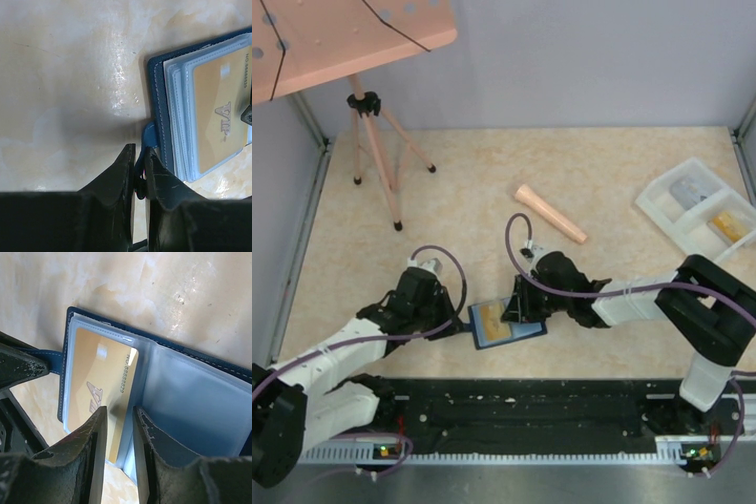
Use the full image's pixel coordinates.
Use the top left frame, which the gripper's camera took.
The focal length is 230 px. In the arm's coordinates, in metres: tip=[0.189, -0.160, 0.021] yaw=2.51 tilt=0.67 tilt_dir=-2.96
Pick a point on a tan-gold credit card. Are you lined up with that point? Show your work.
Tan-gold credit card: pixel (222, 111)
Spot straight below the gripper: (138, 152)
Offset right in the image ≈ 0.064 m
Offset up in the image ≈ 0.019 m
Image right, in the arm's axes = (cos(yaw), sin(yaw)) = (cos(2.51), sin(2.51)) = (-0.807, 0.590)
Image up, in the arm's axes = (-sin(yaw), cos(yaw)) = (-0.590, -0.807)
Move = offset right · image right + offset up · image up = 0.064 · (-0.807, 0.590) + 0.019 · (-0.590, -0.807) = (-0.063, 0.022) m
New position = tip + move = (0.189, -0.160) + (-0.063, 0.022) = (0.126, -0.138) m
Length of the move = √((-0.063)² + 0.022²) = 0.067 m
Lined up (within 0.02 m)? 0.067 ≥ 0.02, so no
